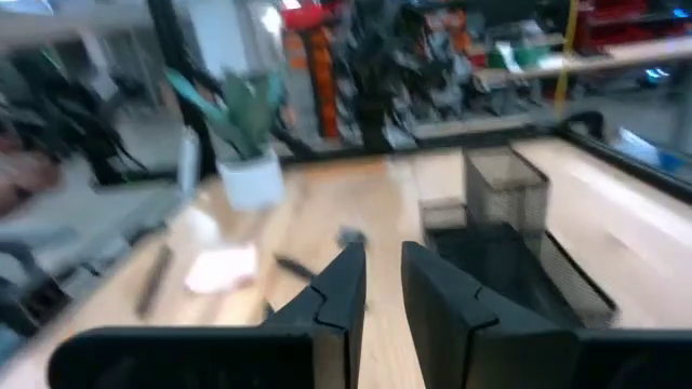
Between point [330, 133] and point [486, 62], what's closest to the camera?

Point [486, 62]

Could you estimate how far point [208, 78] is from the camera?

Approx. 0.67 m

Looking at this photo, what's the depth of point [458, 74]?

Approx. 2.13 m

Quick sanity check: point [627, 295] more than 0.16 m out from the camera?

Yes

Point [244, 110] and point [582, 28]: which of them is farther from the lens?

Point [582, 28]

